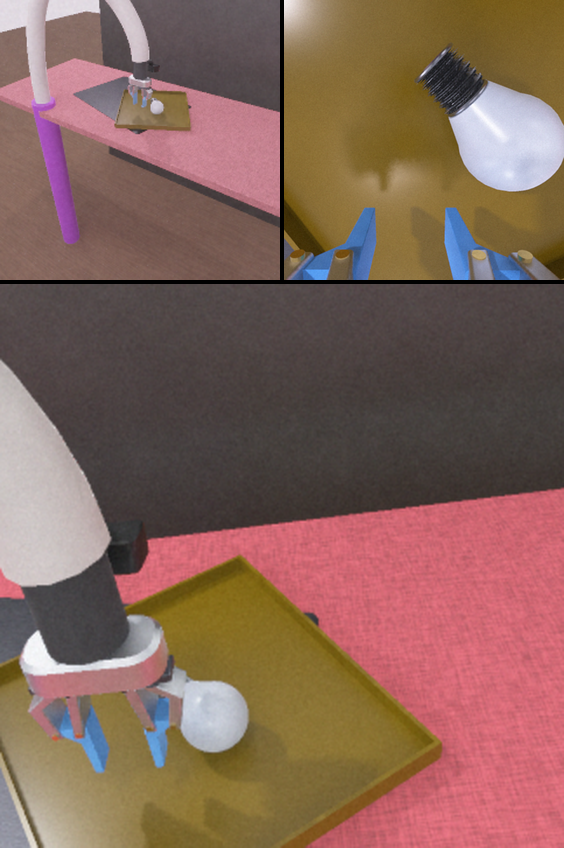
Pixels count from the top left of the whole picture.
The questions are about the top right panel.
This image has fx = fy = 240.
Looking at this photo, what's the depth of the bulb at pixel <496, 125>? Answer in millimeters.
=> 105
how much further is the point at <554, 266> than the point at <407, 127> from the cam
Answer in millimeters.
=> 25
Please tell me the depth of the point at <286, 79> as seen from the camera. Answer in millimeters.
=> 135
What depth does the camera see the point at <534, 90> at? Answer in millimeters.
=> 147
